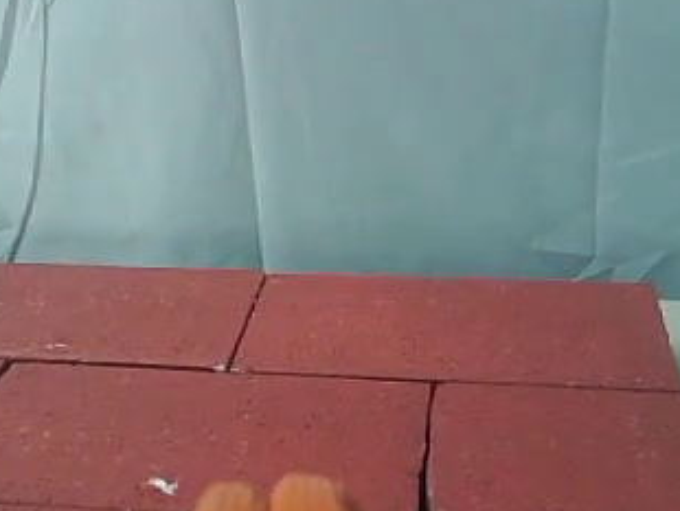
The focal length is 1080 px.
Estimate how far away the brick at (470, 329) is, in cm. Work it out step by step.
Physical span ≈ 23.3 cm
Edges: (250, 320), (664, 337)
Span in pixels = sqrt((664 - 250)^2 + (337 - 320)^2) = 414 px
Distance = focal length * physical span / span in pixels = 1080 * 23.3 / 414 = 60.8 cm
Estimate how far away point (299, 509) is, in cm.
10.7
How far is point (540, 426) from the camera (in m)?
0.53
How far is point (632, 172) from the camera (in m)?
0.75
